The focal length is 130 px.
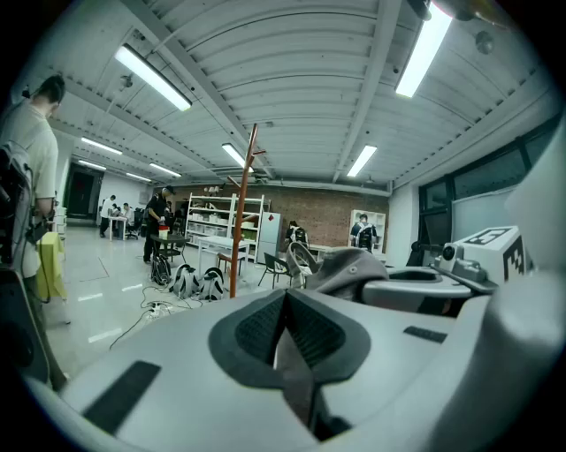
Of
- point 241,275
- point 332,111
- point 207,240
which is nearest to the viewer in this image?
point 332,111

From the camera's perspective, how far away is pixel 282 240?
3979mm

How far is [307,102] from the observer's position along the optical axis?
144.4 centimetres

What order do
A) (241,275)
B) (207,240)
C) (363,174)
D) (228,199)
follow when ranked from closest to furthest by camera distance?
(207,240), (241,275), (363,174), (228,199)

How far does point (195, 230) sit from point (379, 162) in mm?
5575

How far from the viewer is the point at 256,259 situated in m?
3.491

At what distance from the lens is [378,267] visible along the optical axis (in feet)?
0.358

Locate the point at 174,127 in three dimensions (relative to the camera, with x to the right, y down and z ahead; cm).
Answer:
(-216.9, -190.0, 182.7)

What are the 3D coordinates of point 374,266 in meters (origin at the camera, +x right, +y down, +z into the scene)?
(0.087, 0.041, 0.111)

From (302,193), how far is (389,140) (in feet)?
8.712

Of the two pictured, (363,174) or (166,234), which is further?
(363,174)

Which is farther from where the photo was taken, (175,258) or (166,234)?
(175,258)

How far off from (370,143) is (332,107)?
114.0cm

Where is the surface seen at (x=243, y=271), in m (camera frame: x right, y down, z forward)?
(-0.903, 1.057, 2.762)

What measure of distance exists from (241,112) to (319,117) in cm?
121.9

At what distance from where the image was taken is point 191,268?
1.621 m

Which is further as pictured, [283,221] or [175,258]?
[283,221]

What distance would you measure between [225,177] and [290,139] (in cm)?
258.5

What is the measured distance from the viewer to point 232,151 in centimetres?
227.3

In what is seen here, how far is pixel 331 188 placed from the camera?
3664mm

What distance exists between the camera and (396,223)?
10.427 ft

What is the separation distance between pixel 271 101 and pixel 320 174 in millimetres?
2598

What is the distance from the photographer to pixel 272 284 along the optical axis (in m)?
2.313
